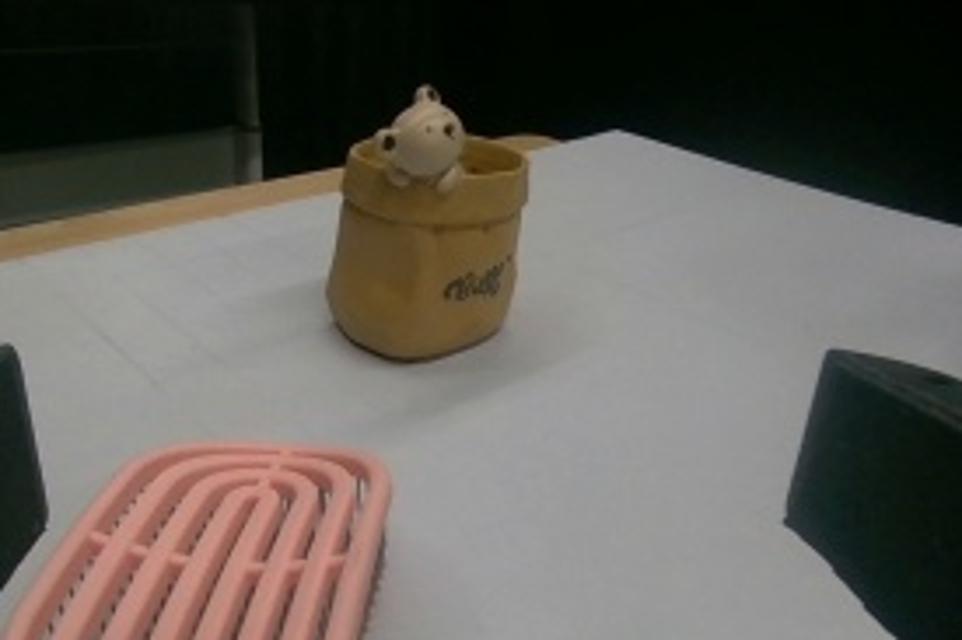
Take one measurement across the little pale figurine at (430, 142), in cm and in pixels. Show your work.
Physical size ≈ 3.2 cm
Edge pixels: (393, 183), (455, 116)
Size in the image = √((455 - 393)² + (183 - 116)²) = 91 px
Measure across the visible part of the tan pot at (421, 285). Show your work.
Physical size ≈ 7.6 cm
Edge pixels: (337, 236), (517, 258)
Size in the image = √((517 - 337)² + (258 - 236)²) = 181 px
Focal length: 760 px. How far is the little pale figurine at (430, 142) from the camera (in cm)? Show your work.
Distance = focal length × physical size / size in the image = 760 × 3.2 / 91 = 26.7 cm
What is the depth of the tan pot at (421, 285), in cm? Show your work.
Distance = focal length × physical size / size in the image = 760 × 7.6 / 181 = 31.9 cm
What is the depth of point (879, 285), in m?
0.426
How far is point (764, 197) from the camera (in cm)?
55.3
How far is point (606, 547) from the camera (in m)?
0.233
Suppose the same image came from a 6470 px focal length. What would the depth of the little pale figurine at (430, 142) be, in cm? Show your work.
Distance = focal length × physical size / size in the image = 6470 × 3.2 / 91 = 227.5 cm
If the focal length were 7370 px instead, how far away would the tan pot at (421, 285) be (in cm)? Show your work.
Distance = focal length × physical size / size in the image = 7370 × 7.6 / 181 = 309.5 cm
